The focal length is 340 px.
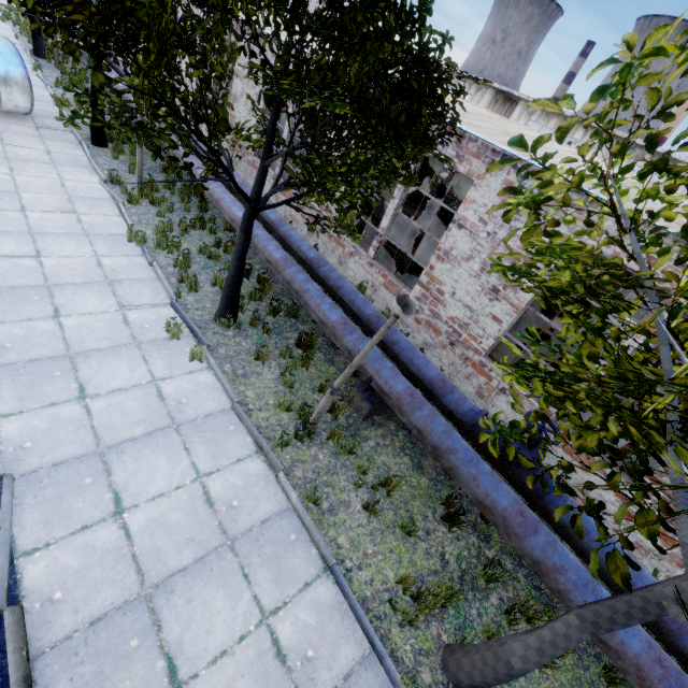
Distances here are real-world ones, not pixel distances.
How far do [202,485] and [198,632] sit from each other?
1.70m

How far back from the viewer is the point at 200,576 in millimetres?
4191

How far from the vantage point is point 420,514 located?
232 inches

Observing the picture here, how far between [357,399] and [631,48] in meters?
6.15

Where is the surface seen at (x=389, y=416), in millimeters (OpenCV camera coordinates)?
(979, 1555, 7371)

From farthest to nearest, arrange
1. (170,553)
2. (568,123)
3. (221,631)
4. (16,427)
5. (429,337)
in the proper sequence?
(429,337), (16,427), (170,553), (221,631), (568,123)

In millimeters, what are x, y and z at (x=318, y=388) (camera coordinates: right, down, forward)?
(-518, 914, 7047)

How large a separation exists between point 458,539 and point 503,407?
11.6ft

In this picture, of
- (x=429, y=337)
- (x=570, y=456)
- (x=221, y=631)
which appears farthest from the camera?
(x=429, y=337)

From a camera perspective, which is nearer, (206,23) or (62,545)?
(62,545)

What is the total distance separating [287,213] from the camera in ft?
42.7

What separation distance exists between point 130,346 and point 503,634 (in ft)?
24.9

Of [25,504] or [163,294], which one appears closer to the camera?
[25,504]

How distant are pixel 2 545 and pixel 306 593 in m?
3.43

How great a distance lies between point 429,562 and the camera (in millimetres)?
5324

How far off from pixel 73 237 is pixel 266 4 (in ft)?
24.3

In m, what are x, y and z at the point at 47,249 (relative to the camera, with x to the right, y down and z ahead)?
(-6.40, -2.03, 7.44)

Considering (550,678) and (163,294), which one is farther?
(163,294)

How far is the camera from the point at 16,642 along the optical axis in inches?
127

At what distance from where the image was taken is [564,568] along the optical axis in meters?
4.64

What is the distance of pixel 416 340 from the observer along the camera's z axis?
31.9 ft

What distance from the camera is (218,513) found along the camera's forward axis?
4785 millimetres

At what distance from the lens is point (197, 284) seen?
7.96 metres
